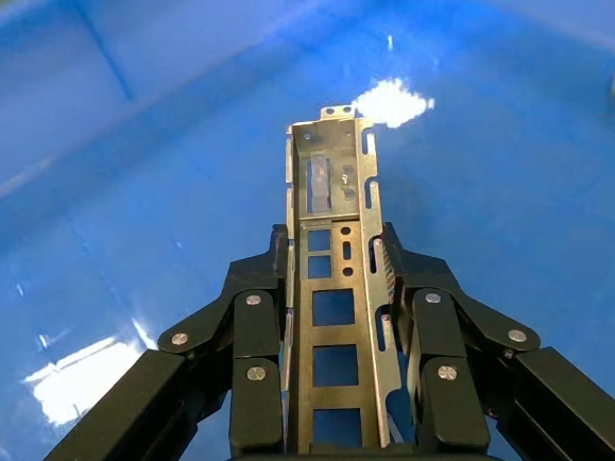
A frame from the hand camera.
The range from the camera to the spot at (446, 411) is 8.3 cm.
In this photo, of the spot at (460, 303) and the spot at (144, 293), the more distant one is the spot at (144, 293).
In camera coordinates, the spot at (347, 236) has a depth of 16.8 cm.
